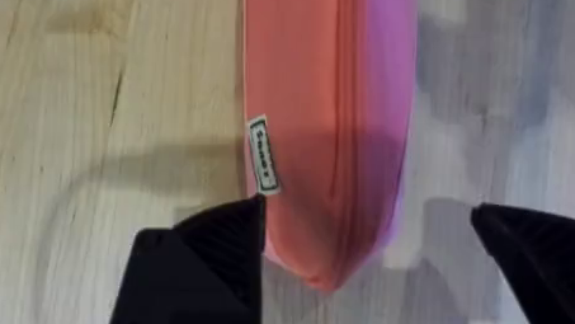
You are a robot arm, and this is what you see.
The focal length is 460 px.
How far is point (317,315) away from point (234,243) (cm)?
13.3 cm
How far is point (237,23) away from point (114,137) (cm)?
9.6 cm
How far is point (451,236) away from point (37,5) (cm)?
26.9 cm
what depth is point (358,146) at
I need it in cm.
18.7 cm
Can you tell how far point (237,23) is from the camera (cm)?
27.0 cm
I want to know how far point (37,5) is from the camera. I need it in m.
0.263 m
